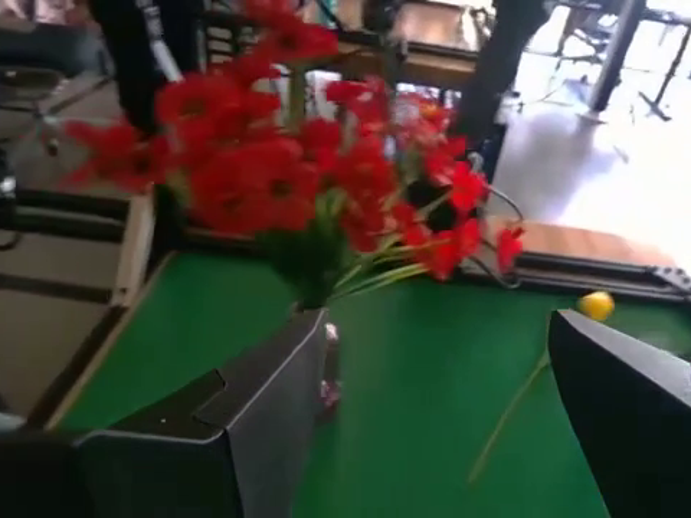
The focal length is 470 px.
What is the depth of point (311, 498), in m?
0.396
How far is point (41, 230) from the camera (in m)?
0.605
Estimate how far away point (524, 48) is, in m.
0.518
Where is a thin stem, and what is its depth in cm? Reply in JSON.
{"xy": [491, 441], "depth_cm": 46.0}
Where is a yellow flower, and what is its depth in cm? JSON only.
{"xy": [595, 304], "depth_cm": 59.4}
